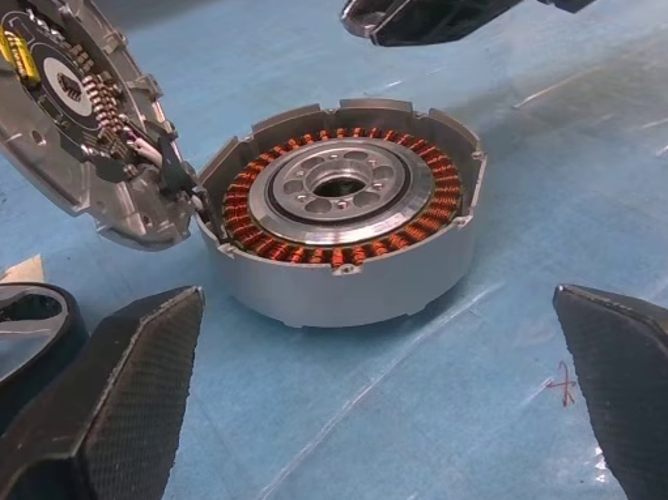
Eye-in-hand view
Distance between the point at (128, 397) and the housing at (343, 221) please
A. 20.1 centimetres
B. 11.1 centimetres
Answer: B
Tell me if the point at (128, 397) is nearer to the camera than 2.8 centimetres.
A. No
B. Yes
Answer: A
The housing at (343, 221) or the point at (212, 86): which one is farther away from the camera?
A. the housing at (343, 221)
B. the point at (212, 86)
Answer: B
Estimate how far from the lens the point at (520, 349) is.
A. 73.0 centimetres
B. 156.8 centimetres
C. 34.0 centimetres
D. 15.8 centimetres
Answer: D
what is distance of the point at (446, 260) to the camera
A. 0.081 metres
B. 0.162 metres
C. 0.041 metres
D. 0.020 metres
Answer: B
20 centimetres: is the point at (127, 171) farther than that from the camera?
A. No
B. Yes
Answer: A
